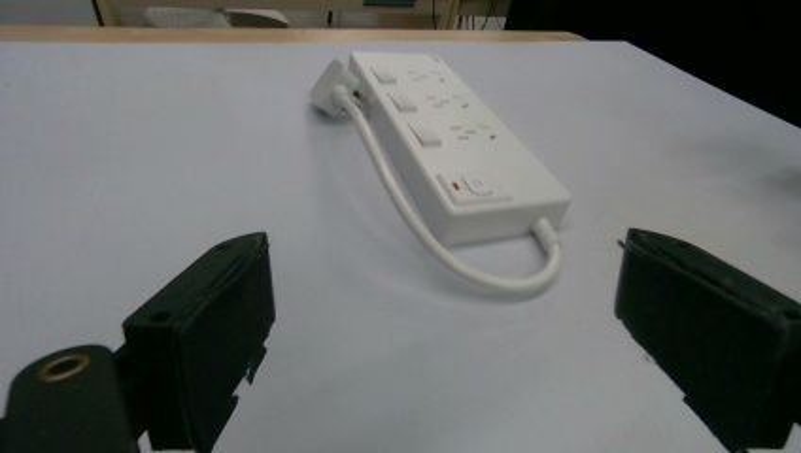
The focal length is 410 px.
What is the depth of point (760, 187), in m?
0.352
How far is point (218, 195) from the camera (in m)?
0.233
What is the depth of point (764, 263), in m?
0.272
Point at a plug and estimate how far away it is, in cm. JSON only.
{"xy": [335, 80], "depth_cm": 29.0}
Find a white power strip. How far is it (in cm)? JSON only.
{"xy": [482, 187], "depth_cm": 23.4}
